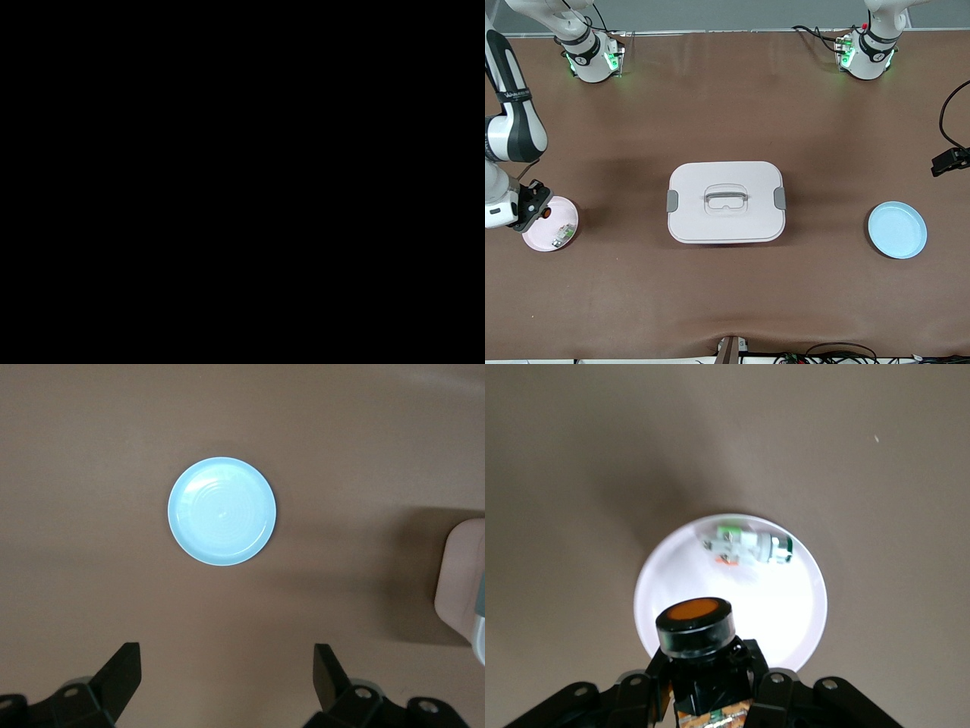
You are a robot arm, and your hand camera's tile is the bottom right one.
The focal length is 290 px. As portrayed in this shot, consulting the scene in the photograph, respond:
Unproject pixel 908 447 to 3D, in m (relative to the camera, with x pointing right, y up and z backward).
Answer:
(0.170, 0.095, -0.276)

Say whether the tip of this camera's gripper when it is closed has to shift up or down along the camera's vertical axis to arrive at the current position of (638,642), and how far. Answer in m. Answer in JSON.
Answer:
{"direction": "down", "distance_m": 0.039}

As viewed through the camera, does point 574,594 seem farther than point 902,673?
No

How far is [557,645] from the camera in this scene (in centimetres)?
29.8

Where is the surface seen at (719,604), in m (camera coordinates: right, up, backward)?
(-0.005, -0.027, -0.140)

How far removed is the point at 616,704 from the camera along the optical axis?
3.92 inches

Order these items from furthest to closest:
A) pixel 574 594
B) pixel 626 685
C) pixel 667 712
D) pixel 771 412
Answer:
1. pixel 667 712
2. pixel 574 594
3. pixel 771 412
4. pixel 626 685

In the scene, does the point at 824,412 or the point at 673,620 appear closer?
the point at 673,620

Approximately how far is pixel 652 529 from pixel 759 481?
11.2cm

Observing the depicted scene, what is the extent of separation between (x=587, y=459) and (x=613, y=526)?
0.065 metres

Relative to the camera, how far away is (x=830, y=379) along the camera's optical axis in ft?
0.861

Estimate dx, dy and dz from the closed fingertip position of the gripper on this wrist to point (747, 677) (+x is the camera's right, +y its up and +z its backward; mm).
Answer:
(19, 3, 36)

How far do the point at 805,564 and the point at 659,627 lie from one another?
0.189 m

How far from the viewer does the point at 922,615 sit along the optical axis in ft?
1.011

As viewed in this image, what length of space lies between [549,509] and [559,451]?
0.180 feet

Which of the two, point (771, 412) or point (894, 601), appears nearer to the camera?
point (771, 412)

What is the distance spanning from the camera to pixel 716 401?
0.861 ft

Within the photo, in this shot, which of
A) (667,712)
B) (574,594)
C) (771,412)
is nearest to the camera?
(771,412)

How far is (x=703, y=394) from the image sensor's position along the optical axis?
0.856ft

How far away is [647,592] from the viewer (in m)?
0.283

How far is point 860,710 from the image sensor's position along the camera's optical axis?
0.095m

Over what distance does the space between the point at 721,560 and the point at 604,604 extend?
0.130m

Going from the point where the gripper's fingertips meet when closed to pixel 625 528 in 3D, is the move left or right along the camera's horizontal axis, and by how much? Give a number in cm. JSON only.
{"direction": "left", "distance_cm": 8.8}

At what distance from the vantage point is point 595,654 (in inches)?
11.89

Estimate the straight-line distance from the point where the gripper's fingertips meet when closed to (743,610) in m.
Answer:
0.136

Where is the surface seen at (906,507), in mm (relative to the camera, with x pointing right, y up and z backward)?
(175, 40, -286)

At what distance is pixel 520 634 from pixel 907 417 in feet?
1.421
